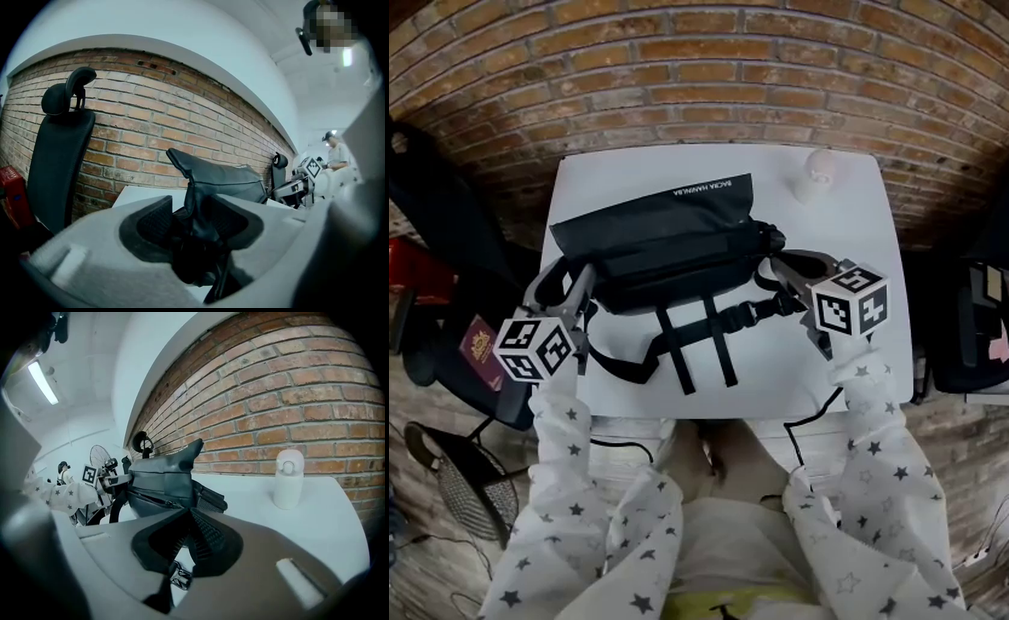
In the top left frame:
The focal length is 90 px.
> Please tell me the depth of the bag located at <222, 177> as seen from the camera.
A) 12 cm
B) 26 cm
A)
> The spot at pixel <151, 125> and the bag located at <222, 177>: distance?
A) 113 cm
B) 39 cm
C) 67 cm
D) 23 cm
B)
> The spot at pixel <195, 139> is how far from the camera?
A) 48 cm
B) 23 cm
A)
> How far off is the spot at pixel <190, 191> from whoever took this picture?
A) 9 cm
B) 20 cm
A)
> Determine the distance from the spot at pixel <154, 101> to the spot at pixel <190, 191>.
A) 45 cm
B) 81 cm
A)
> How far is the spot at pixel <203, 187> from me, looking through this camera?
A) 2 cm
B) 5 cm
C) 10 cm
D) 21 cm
C)
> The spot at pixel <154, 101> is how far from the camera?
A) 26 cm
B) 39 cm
B)
